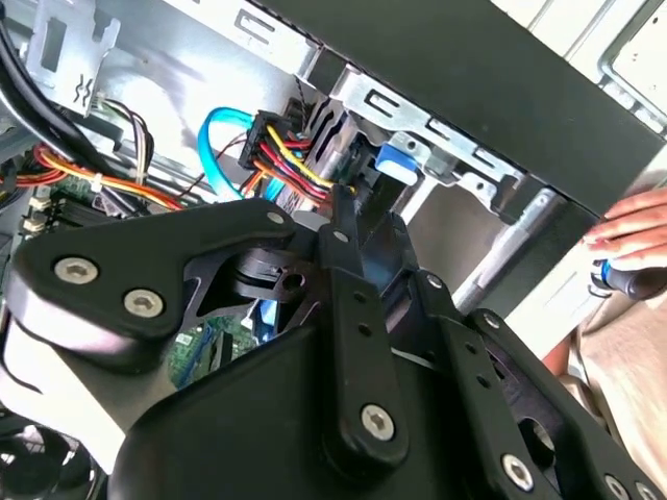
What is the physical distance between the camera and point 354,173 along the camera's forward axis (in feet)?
0.57

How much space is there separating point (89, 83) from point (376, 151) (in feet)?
0.57

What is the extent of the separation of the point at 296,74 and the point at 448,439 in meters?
0.11

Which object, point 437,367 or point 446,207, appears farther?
point 446,207

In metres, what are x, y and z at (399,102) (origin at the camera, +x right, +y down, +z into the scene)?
(0.023, -0.049, 0.140)

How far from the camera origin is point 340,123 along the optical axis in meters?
0.19

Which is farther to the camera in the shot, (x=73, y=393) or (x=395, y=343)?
(x=395, y=343)

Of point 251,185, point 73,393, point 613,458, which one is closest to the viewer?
point 73,393

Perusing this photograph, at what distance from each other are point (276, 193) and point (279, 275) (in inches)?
5.87

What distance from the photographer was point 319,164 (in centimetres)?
18.7

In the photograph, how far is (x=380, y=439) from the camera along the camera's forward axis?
0.205ft

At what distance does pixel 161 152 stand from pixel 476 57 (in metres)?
0.25

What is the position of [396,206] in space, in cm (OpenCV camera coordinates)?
(2.8, -1.8, 17.9)

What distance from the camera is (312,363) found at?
79 millimetres

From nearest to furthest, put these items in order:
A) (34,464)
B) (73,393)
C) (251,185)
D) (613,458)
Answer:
(73,393)
(613,458)
(251,185)
(34,464)

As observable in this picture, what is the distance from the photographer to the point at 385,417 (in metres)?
0.07

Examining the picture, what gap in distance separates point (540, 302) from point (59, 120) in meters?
0.43

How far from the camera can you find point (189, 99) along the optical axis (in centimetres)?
29.2

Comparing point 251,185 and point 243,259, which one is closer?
point 243,259

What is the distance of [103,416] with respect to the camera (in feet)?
0.20

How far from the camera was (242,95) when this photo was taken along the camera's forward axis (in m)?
0.29

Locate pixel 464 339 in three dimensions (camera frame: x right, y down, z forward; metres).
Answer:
(0.031, 0.022, 0.098)

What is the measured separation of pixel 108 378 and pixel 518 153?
0.14 metres
